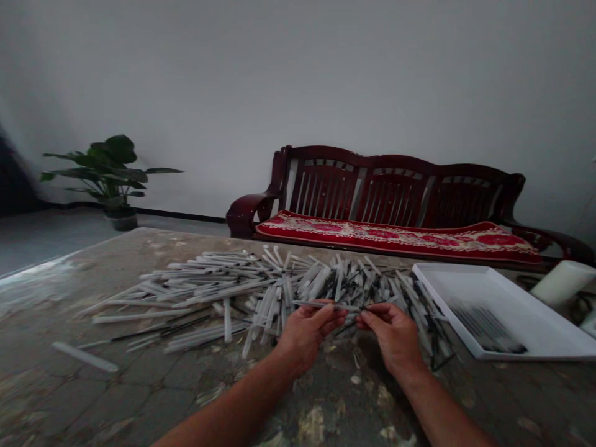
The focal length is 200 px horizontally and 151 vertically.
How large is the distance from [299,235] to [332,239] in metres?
0.171

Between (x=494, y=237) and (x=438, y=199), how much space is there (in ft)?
1.590

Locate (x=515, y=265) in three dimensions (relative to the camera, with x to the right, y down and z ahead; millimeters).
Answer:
(1094, 286, 816)

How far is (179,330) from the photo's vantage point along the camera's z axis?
390 mm

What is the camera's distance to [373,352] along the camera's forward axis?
13.02 inches

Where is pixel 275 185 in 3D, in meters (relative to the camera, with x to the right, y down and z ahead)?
(-0.151, -0.362, 1.439)

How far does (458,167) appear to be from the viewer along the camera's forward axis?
119.0 cm

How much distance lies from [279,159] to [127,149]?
3.314ft

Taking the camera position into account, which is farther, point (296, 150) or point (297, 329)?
point (296, 150)

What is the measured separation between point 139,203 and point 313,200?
1.287 m

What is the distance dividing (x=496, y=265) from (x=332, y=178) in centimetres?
116.3

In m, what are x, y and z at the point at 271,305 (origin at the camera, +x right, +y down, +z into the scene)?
(-0.051, 0.221, 0.420)

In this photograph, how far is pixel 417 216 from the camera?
135.4 centimetres

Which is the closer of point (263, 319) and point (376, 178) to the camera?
point (263, 319)

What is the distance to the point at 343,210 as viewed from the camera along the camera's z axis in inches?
55.21

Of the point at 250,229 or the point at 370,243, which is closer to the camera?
the point at 370,243

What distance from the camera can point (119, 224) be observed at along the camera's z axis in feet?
5.678

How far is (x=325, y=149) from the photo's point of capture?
1.320m

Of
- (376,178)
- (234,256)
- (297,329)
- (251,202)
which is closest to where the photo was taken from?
(297,329)

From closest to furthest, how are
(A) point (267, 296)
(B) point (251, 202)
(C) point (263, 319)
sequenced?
1. (C) point (263, 319)
2. (A) point (267, 296)
3. (B) point (251, 202)

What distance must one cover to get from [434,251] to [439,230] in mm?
571

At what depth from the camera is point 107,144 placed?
4.938ft

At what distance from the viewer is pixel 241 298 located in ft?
1.490
